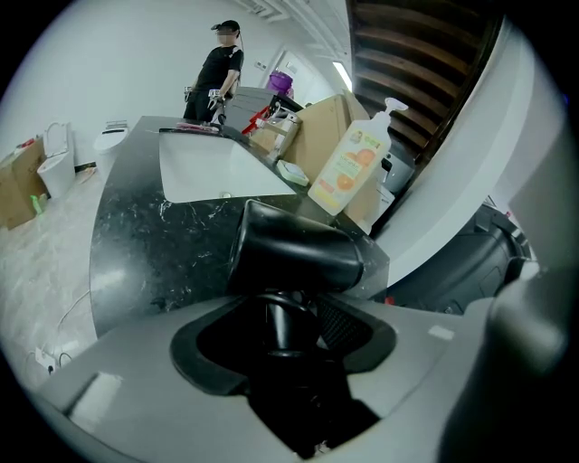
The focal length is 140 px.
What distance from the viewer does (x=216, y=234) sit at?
147 millimetres

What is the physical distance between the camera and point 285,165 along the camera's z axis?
16.68 inches

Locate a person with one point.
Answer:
(216, 80)

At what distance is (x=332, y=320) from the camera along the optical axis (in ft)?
0.24

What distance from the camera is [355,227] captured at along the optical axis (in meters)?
0.37

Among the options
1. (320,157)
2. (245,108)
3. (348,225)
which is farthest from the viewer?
(245,108)

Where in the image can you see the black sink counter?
[148, 243]

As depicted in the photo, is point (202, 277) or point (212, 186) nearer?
point (202, 277)

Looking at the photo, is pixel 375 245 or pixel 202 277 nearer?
pixel 202 277

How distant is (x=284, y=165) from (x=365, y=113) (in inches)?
15.14

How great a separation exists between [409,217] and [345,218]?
0.73m

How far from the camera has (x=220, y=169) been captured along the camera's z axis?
475 millimetres

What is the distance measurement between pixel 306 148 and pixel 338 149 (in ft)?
0.62

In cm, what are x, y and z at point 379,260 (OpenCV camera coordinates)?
(22.6, 7.8, 29.4)

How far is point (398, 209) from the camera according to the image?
1.18 meters

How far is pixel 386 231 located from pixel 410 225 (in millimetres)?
402

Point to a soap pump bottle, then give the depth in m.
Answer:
[348, 166], 0.270 m

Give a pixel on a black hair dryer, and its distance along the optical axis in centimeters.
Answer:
(293, 253), 8.7 centimeters

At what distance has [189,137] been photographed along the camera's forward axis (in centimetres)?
38.4

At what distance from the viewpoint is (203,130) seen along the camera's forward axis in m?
0.42

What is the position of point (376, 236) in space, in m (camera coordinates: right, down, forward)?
(0.867, 0.069, 1.185)

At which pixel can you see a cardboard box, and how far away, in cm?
(320, 132), 36.2 cm
